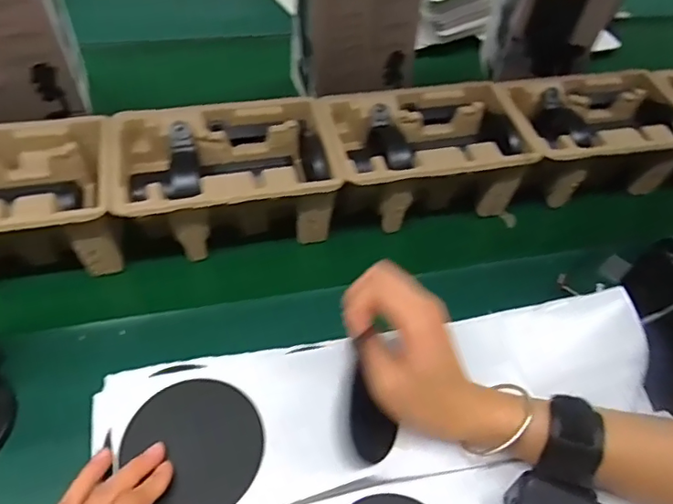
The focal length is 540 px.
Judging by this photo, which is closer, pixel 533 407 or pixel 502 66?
pixel 533 407

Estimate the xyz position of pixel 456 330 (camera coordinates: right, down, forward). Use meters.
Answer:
(0.108, 0.070, 0.478)

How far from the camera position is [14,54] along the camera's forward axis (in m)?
0.629

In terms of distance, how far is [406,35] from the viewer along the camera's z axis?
705mm

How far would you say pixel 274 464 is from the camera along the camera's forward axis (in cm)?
35.8

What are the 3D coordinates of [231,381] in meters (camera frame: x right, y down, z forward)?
(-0.076, 0.094, 0.393)

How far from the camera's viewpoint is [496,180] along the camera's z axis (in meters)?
0.605

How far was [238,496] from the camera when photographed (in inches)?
13.58

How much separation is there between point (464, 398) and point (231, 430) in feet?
0.527

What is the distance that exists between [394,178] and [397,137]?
0.175ft

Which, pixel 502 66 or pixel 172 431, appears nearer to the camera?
pixel 172 431

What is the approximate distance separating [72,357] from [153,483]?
0.234 meters

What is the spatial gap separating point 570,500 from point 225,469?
22.2 centimetres

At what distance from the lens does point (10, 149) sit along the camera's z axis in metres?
0.567

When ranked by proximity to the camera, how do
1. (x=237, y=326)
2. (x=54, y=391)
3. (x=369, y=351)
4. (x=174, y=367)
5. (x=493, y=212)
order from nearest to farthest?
(x=369, y=351), (x=174, y=367), (x=54, y=391), (x=237, y=326), (x=493, y=212)

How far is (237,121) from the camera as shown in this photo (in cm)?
58.7

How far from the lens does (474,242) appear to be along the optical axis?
2.496 ft

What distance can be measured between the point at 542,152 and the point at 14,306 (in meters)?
0.587

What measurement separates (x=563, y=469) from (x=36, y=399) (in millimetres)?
446

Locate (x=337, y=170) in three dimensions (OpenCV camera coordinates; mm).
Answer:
(1, -85, 557)

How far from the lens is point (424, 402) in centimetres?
34.9

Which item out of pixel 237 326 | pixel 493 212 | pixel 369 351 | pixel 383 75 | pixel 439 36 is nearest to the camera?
pixel 369 351

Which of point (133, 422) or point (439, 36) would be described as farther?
point (439, 36)
